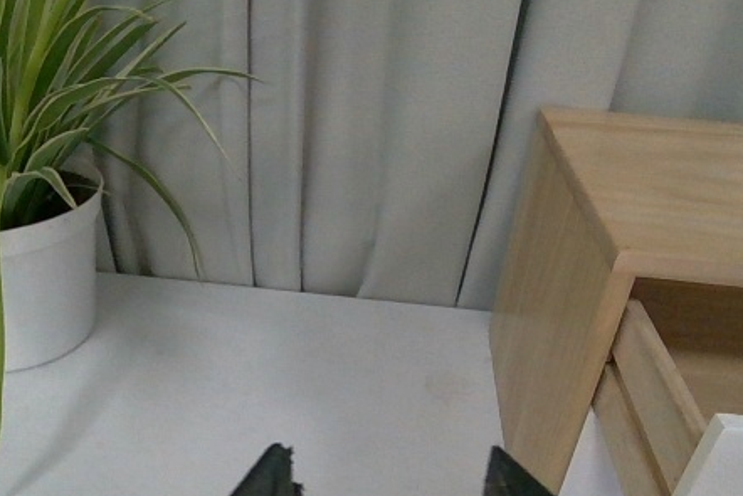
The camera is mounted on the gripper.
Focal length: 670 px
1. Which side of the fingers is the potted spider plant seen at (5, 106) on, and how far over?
About 21.9 cm to the left.
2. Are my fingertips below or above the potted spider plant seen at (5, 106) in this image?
In the image, the fingertips are below the potted spider plant seen at (5, 106).
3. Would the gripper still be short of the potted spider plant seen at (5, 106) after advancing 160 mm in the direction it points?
yes
